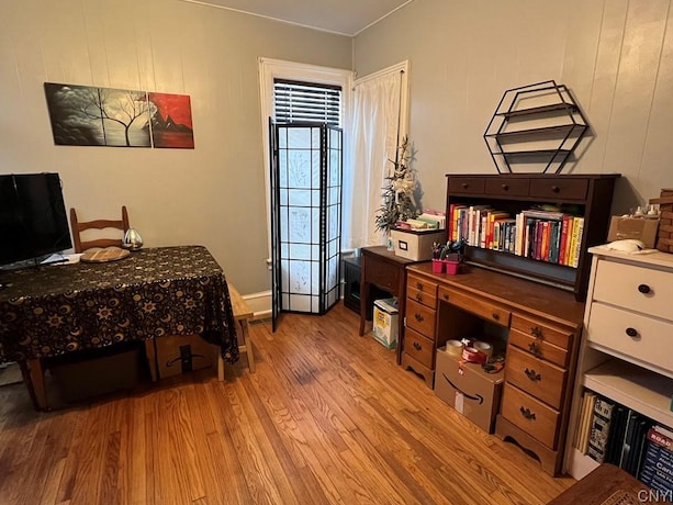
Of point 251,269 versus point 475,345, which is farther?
point 251,269

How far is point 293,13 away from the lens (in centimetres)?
287

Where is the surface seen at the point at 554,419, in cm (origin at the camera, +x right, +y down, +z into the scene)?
(97, 74, 158)

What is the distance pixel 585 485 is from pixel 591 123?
5.33 ft

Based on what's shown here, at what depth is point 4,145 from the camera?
2309 millimetres

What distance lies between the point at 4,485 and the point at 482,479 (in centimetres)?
214

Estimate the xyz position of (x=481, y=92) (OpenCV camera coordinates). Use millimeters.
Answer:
(930, -1027, 2265)

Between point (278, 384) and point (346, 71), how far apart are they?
9.32ft

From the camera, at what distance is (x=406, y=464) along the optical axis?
171 centimetres

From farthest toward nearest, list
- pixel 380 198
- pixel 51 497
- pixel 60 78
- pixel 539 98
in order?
1. pixel 380 198
2. pixel 60 78
3. pixel 539 98
4. pixel 51 497

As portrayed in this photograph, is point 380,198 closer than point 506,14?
No

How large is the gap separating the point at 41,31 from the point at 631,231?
11.6 feet

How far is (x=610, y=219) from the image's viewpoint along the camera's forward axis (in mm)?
1632

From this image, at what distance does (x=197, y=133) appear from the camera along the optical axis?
9.40 ft

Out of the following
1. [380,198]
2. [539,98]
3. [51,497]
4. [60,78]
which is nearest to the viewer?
[51,497]

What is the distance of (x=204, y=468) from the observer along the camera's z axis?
168 cm

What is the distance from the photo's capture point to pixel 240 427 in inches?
76.4

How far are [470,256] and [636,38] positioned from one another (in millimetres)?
1390

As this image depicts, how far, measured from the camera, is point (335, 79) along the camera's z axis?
132 inches

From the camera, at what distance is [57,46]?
92.1 inches

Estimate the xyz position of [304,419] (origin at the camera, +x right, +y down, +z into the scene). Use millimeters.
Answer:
(-180, 942, 2007)

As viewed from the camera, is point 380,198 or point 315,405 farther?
point 380,198

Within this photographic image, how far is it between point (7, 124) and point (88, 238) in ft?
2.85
